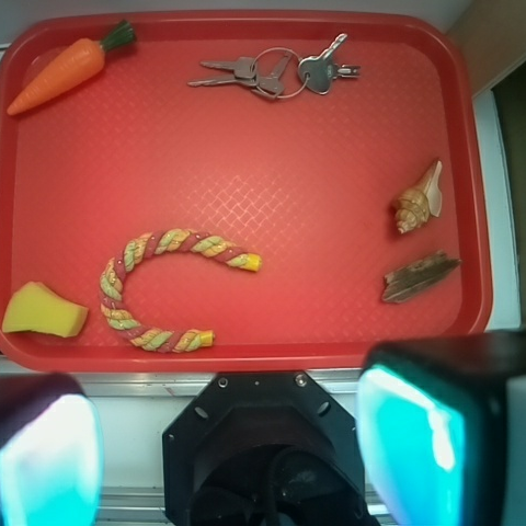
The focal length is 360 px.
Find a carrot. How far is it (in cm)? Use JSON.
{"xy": [63, 72], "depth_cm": 29.7}
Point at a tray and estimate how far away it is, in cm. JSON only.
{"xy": [335, 164], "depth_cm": 30.8}
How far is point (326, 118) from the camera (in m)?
0.312
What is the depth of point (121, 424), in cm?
29.9
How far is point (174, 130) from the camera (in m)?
0.309
